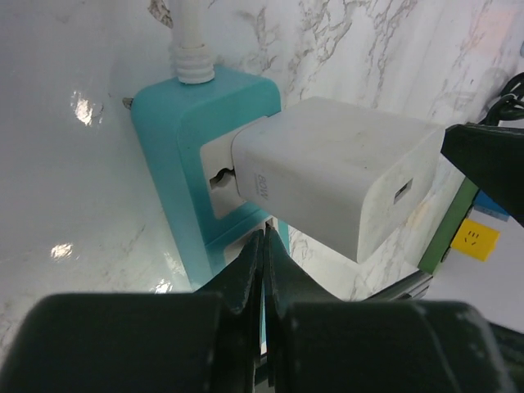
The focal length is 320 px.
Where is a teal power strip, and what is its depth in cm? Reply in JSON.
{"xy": [177, 116], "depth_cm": 10.0}
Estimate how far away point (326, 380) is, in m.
0.029
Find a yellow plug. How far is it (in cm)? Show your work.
Pixel: (476, 239)
Edge pixels: (469, 254), (482, 225)
Apparent size = √((482 − 469)² + (254 − 225)²) = 32 px
Real size ≈ 5.7 cm
Distance = focal length × real size ÷ apparent size = 320 × 5.7 ÷ 32 = 57.0 cm
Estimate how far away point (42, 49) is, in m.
0.093
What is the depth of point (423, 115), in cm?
32.9
